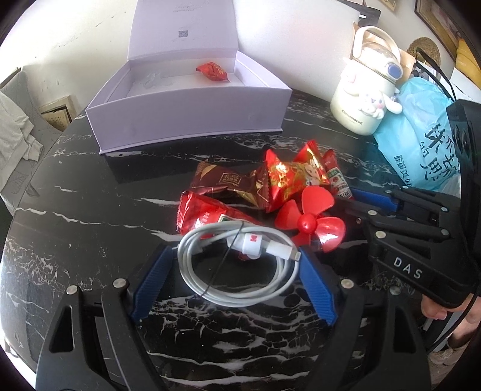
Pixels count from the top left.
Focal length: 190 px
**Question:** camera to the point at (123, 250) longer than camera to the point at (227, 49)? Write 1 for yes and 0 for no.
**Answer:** 0

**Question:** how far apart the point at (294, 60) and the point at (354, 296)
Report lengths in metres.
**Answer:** 0.372

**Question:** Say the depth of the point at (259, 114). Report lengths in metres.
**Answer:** 0.192

